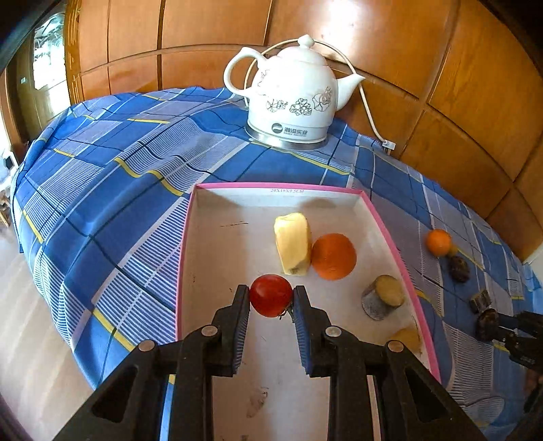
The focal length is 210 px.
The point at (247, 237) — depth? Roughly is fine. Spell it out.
eight inches
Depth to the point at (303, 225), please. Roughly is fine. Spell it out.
six inches
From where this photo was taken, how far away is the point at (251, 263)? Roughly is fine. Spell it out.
seven inches
